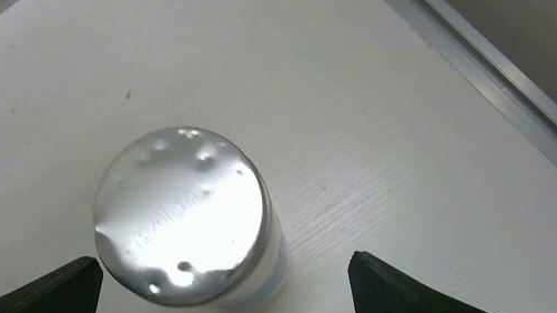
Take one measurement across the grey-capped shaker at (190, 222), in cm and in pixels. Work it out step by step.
Physical span ≈ 5.7 cm
Edge pixels: (190, 128), (190, 305)
Span in pixels = 305 - 128 = 177 px
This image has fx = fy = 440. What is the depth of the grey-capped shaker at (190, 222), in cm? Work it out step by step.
Depth = focal length · physical span / span in pixels = 440 · 5.7 / 177 = 14.2 cm
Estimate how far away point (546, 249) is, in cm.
25.9
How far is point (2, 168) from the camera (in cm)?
32.6
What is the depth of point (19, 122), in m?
0.334
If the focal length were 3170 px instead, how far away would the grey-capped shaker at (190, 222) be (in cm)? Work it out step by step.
Depth = focal length · physical span / span in pixels = 3170 · 5.7 / 177 = 102.1 cm
